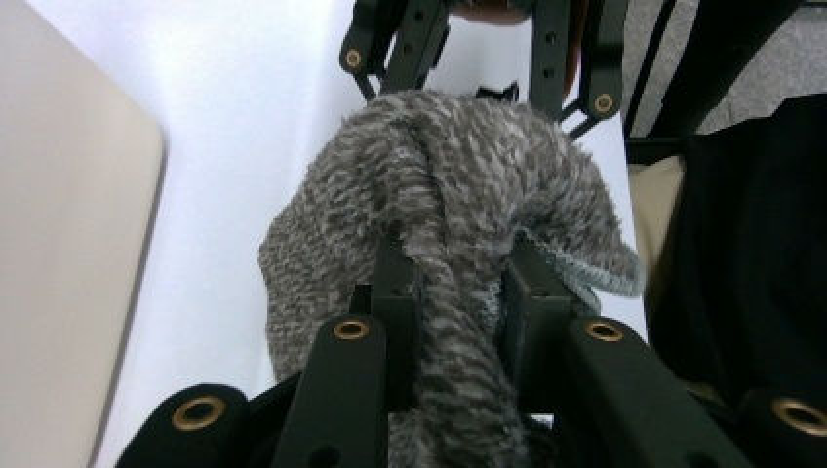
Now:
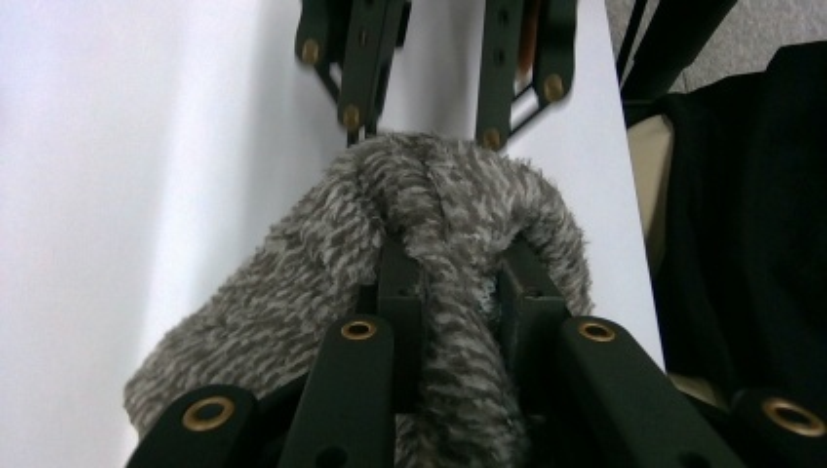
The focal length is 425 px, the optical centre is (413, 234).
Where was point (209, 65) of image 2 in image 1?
[313, 120]
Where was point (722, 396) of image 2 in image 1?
[719, 399]
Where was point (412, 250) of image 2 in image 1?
moved
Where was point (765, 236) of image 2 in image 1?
[759, 263]
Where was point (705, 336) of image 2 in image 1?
[703, 346]
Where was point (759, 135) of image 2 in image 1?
[759, 176]
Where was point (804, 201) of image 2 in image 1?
[796, 235]
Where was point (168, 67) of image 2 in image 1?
[285, 121]
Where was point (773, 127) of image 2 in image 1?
[772, 170]
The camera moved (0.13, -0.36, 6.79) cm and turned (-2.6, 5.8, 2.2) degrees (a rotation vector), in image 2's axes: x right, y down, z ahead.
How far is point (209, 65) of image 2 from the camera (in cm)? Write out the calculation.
In image 1: (313, 120)
Lens distortion: small
With the camera's turn undone = (313, 120) rotated by (2.6, -5.8, -2.2) degrees = (260, 100)
Disparity in x = 260 − 209 = 51 px
Pixels from centre = 260 − 413 = -153 px
Depth = (focal length × move right − pixels from centre × move ahead) / disparity = (425 × 0.13 − (-153) × 6.79) / 51 = (55.25 − (-1038.87)) / 51 = 1094.12 / 51 = 21.5 cm
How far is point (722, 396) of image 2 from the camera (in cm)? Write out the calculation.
In image 1: (719, 399)
Lens distortion: small
With the camera's turn undone = (719, 399) rotated by (2.6, -5.8, -2.2) degrees = (659, 357)
Disparity in x = 659 − 722 = -63 px
Pixels from centre = 659 − 413 = 246 px
Depth = (focal length × move right − pixels from centre × move ahead) / disparity = (425 × 0.13 − 246 × 6.79) / (-63) = (55.25 − 1670.34) / (-63) = -1615.09 / (-63) = 25.6 cm
